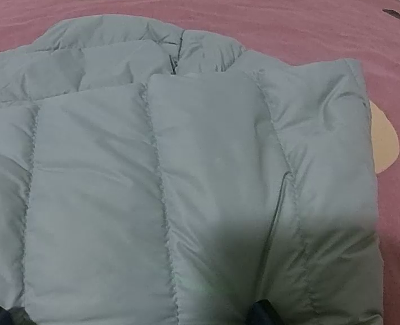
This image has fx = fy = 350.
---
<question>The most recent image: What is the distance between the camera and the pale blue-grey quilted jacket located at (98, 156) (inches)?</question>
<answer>5.1</answer>
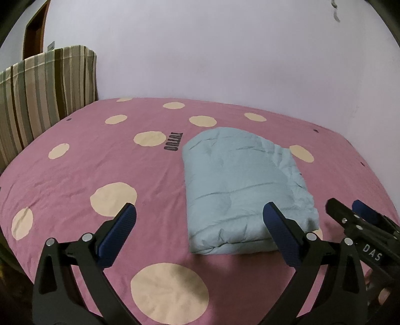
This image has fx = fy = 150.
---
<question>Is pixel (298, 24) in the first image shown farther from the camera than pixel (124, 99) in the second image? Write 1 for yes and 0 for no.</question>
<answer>0</answer>
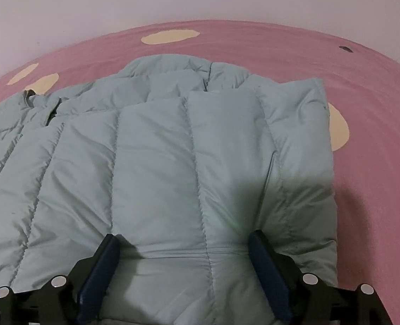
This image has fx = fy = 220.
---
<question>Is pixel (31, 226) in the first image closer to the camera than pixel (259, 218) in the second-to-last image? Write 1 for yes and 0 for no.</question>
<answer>1</answer>
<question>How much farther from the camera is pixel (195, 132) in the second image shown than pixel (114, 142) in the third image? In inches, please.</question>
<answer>13.5</answer>
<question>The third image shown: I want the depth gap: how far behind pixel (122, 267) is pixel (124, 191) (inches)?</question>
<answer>0.9</answer>
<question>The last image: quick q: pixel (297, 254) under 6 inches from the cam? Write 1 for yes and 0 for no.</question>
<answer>1</answer>
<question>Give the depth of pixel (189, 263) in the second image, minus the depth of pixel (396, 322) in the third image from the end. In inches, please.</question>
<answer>2.7</answer>
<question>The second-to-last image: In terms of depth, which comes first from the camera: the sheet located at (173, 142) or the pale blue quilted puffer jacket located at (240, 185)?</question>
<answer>pale blue quilted puffer jacket</answer>
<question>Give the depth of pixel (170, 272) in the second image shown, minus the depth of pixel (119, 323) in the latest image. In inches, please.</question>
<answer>3.8</answer>
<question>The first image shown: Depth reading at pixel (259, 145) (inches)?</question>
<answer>5.3</answer>
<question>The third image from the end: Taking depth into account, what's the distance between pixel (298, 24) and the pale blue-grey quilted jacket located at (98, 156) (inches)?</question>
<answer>10.3</answer>
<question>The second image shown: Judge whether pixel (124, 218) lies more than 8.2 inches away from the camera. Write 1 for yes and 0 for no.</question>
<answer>0</answer>
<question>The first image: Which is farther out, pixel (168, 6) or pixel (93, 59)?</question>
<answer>pixel (168, 6)</answer>
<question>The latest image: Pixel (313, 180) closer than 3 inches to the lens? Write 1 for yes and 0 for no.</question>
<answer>0</answer>
